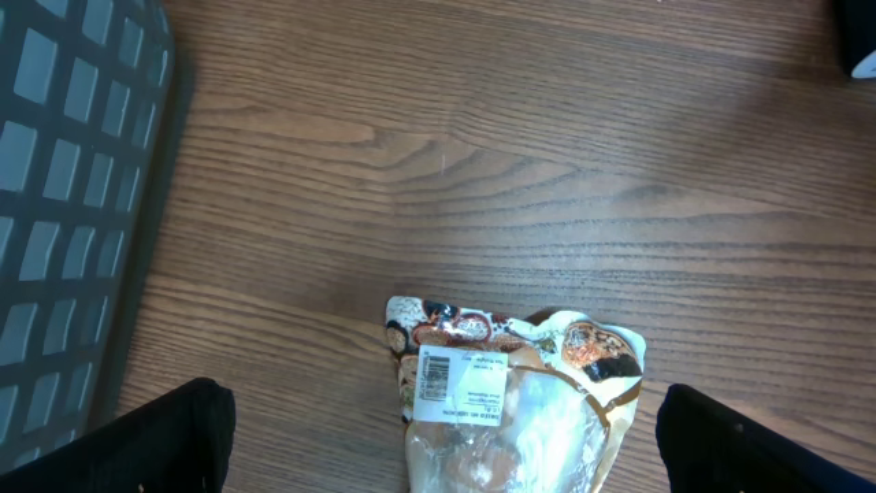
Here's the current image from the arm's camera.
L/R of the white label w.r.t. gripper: right
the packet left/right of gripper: right
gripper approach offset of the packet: 4.6 in
